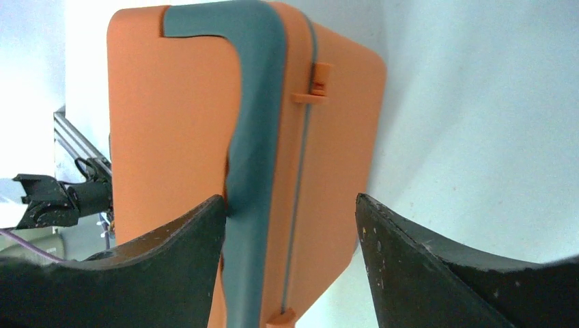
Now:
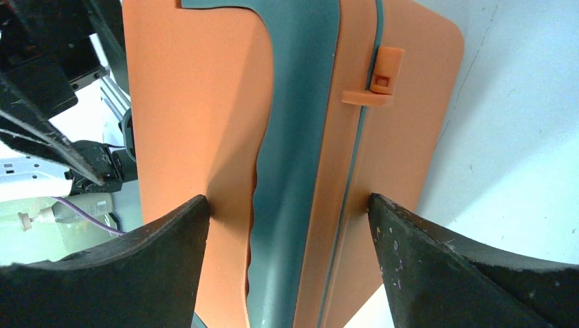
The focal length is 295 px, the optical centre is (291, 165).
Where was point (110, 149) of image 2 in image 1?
[66, 186]
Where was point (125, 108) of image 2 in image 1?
[82, 146]
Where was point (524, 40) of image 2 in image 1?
[401, 55]
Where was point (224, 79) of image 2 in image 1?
[183, 76]
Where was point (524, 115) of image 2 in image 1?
[410, 107]
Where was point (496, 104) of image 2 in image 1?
[392, 102]
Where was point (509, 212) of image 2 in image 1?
[413, 183]
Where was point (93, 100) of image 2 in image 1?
[45, 143]
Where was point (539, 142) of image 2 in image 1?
[423, 125]
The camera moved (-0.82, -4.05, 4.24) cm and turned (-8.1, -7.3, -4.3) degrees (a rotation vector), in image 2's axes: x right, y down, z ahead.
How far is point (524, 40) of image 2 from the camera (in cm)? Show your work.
Match in image 1: (401, 55)
Lens distortion: small
Corrected for the turn = (401, 55) rotated by (8.1, 7.3, 4.3) degrees = (466, 7)
Parallax in x = 466 − 524 = -58 px
Pixels from centre = 466 − 291 = 175 px
Depth = (focal length × move right − pixels from centre × move ahead) / parallax = (295 × (-0.82) − 175 × 4.24) / (-58) = (-241.9 − 742) / (-58) = -983.9 / (-58) = 17.0 cm
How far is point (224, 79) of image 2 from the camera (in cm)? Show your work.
Match in image 1: (183, 76)
Lens distortion: small
Corrected for the turn = (183, 76) rotated by (8.1, 7.3, 4.3) degrees = (228, 26)
Parallax in y = 26 − 79 = -53 px
Pixels from centre = 26 − 165 = -139 px
Depth = (focal length × move down − pixels from centre × move ahead) / parallax = (295 × (-4.05) − (-139) × 4.24) / (-53) = (-1194.75 − (-589.36)) / (-53) = -605.39 / (-53) = 11.4 cm
